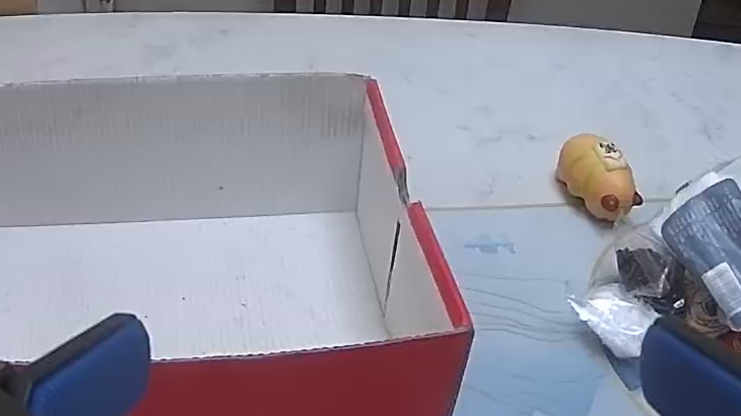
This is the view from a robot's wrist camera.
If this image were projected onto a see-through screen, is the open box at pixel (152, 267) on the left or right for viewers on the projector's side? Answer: left
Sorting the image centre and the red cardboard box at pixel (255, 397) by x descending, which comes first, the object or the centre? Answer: the centre
